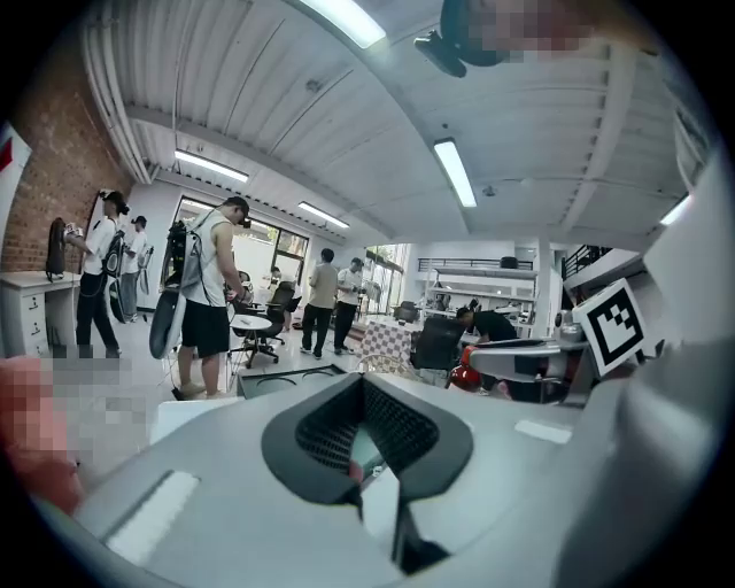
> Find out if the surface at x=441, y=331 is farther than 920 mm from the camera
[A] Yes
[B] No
A
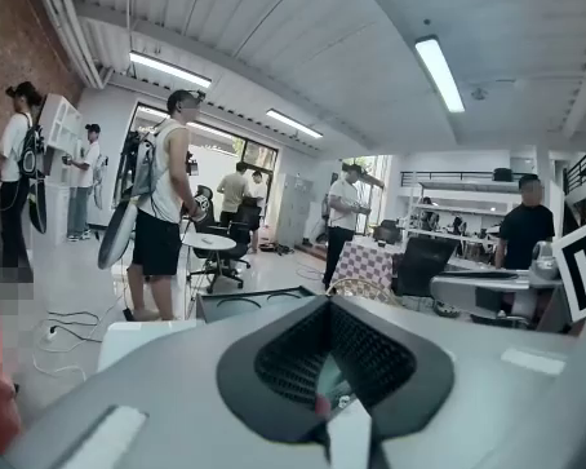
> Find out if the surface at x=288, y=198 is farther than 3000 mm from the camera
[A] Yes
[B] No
A
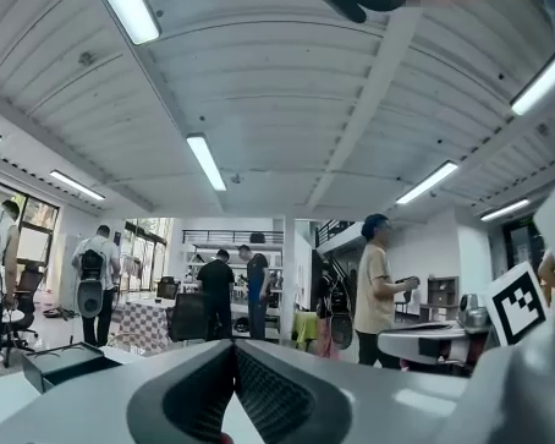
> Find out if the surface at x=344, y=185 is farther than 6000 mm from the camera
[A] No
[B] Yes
A
